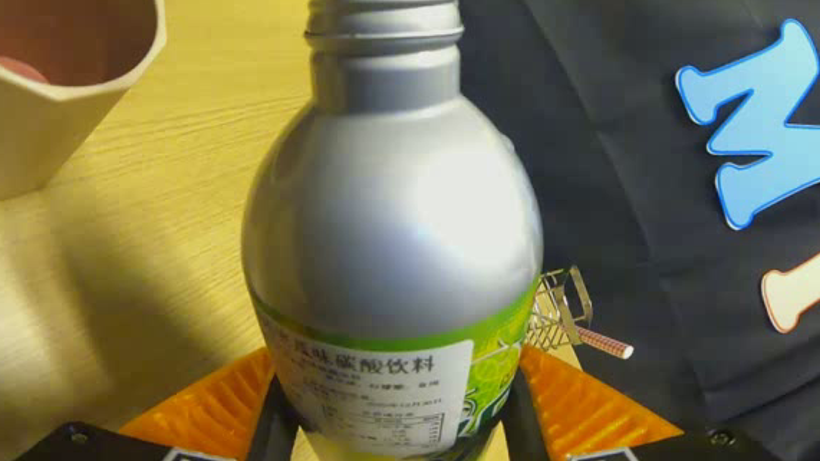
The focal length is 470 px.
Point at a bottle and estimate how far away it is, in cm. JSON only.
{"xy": [391, 223], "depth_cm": 7.5}
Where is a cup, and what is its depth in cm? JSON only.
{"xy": [40, 46], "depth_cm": 17.0}
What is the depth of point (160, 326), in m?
0.197
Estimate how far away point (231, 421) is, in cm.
9.2
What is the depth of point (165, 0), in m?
0.306
